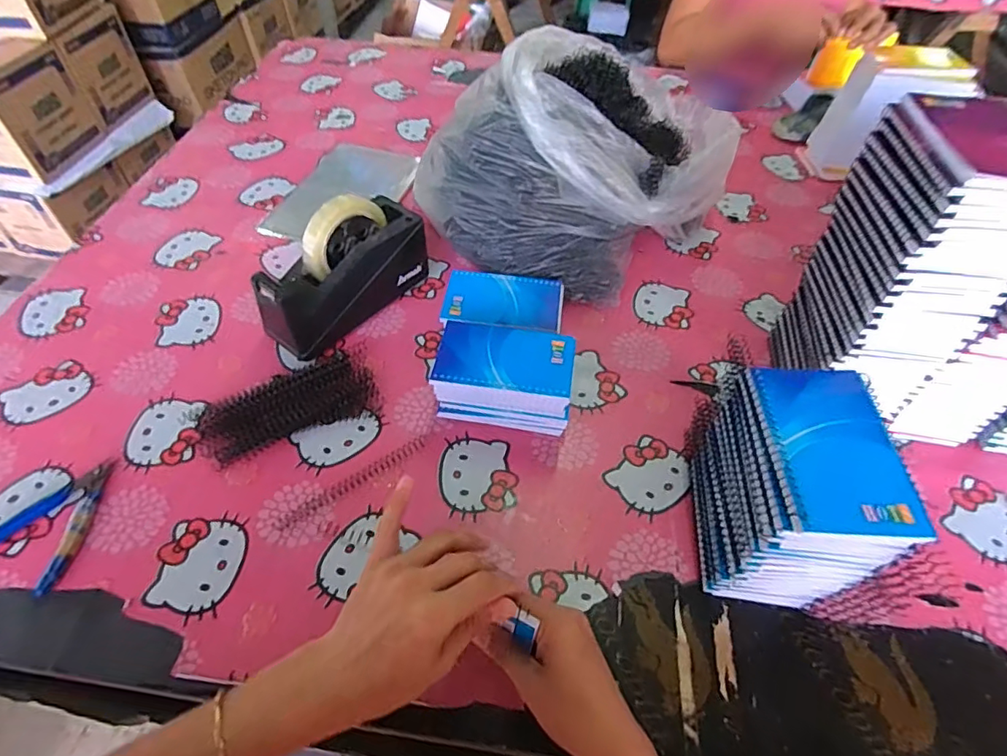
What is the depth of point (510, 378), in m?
0.498
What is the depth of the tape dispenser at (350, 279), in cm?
59.7
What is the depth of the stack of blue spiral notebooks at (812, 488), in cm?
42.0
